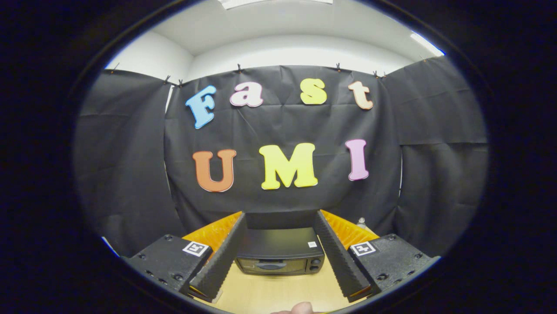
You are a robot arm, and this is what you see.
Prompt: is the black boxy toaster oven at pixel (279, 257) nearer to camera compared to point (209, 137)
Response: yes

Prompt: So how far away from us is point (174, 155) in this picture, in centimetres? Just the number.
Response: 83.6

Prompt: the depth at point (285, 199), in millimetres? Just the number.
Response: 875

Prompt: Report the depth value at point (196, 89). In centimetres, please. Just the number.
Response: 89.9

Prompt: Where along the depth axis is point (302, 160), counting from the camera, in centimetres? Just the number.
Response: 90.2

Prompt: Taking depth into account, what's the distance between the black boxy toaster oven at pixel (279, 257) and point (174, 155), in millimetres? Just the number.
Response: 1032

